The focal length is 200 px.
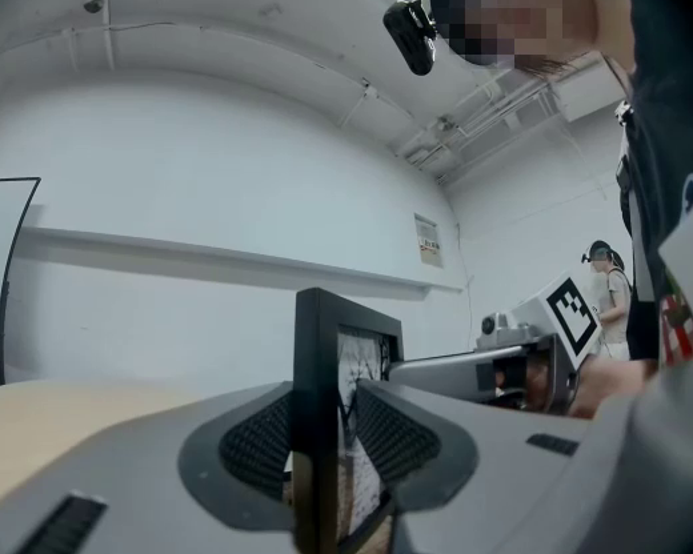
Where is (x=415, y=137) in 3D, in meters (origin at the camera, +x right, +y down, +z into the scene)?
(0.712, -1.395, 1.775)

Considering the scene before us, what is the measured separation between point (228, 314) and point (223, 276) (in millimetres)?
223

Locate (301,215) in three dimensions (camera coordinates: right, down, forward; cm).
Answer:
(-27.5, -39.2, 121.1)

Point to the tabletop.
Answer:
(45, 425)

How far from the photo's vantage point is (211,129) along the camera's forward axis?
3.213ft

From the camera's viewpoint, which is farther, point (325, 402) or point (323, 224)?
point (323, 224)

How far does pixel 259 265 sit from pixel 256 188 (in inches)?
18.60

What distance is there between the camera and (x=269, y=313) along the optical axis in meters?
1.117

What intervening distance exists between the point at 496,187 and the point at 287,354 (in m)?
2.550

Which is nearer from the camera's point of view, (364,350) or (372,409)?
(372,409)

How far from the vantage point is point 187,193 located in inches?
33.57

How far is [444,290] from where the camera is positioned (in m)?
2.038

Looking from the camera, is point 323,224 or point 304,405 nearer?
point 304,405

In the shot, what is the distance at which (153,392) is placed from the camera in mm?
590

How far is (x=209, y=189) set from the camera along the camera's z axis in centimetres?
92.6

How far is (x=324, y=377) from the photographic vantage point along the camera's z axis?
10.1 centimetres

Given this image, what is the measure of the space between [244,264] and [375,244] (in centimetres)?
92.4

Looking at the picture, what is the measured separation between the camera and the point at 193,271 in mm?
927
